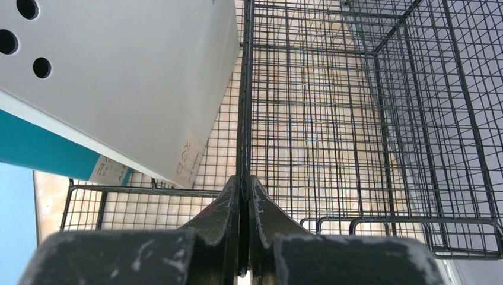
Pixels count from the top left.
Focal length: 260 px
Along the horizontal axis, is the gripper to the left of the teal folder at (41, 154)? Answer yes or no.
no
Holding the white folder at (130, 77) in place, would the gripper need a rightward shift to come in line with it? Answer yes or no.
no
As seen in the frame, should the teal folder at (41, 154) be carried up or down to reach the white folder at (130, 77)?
up
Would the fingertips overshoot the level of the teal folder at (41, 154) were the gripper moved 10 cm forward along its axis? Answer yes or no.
yes
